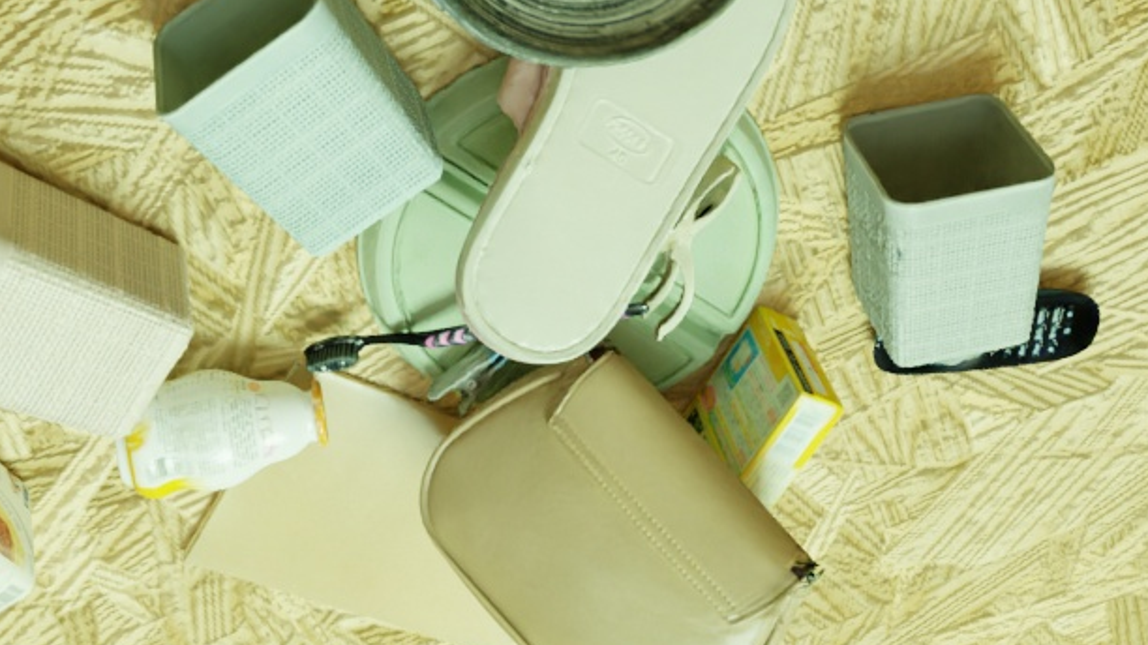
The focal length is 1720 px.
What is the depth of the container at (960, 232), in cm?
91.4
